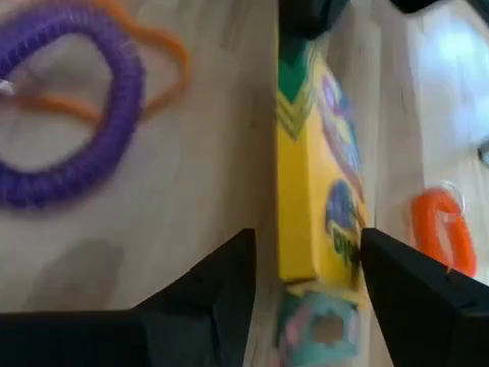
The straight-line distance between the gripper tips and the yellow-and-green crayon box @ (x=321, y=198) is 2.4 centimeters.
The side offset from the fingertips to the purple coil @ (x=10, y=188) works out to 7.5 centimeters to the left.
